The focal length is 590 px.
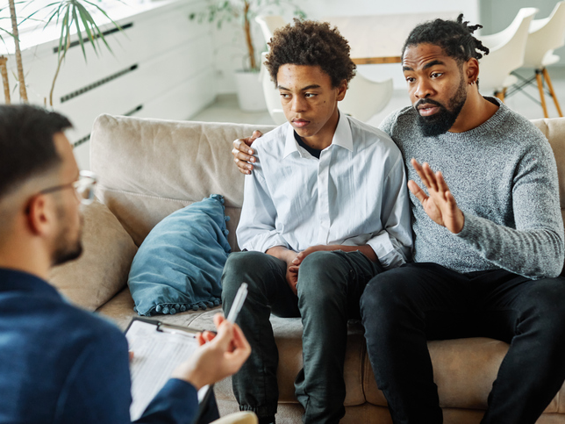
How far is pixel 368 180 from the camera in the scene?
1.68m

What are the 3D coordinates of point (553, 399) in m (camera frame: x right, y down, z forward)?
(0.66, 0.46, 1.42)

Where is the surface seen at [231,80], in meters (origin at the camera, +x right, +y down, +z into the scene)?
(-0.53, -1.35, 6.05)

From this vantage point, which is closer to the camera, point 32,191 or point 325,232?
point 32,191

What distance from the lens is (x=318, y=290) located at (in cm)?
144

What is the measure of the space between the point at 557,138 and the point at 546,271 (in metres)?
0.56

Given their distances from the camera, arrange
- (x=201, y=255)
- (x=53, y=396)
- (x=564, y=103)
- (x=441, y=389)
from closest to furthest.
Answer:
(x=53, y=396), (x=441, y=389), (x=201, y=255), (x=564, y=103)

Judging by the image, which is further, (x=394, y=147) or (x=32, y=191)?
(x=394, y=147)

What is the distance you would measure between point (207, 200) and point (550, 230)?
3.52 feet

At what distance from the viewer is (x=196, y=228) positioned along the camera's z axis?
6.13ft

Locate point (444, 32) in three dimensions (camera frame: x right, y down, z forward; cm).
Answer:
(44, -48, 158)

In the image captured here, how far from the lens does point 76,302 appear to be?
1730mm

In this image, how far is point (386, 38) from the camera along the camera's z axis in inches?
141

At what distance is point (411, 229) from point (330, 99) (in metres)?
0.44

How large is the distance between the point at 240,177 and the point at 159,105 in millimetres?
3014

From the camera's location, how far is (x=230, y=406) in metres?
1.65

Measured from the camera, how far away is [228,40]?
19.4 ft

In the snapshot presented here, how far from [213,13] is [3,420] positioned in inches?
213

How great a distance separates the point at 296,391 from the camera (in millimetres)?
1489

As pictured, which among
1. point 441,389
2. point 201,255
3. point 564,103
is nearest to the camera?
point 441,389

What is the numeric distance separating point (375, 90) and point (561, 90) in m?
2.65

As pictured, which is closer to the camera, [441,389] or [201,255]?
[441,389]

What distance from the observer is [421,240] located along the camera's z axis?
1665 mm
